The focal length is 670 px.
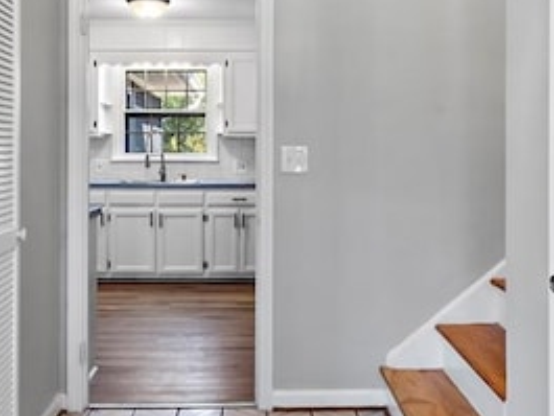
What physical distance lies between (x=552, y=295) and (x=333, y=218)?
1441 millimetres

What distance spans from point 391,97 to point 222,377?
1.67 meters

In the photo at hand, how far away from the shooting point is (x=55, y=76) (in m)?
2.89

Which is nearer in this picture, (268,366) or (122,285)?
(268,366)

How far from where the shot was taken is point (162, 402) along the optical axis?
10.4ft

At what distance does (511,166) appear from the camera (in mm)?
2103

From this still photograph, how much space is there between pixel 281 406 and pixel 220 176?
379 centimetres

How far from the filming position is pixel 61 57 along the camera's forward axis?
2.97 metres

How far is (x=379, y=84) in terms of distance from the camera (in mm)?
3077

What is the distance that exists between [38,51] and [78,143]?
0.53 metres

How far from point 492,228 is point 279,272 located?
3.27 feet

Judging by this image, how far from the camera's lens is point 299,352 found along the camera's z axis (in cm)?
314

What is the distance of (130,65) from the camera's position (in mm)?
6393

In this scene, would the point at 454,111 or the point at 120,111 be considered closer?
the point at 454,111

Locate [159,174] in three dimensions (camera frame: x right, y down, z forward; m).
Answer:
(-1.17, -0.34, 6.56)

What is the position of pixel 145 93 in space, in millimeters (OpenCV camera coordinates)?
(-1309, -1141, 6497)

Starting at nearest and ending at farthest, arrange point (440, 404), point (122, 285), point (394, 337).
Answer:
point (440, 404) → point (394, 337) → point (122, 285)

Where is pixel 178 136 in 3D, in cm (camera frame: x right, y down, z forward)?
(-99, -71, 659)

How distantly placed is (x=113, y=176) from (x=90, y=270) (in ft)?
11.2

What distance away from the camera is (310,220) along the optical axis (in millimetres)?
3110

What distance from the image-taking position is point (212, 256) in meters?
5.95

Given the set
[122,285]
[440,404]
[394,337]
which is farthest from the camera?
[122,285]

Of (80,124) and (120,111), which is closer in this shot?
(80,124)
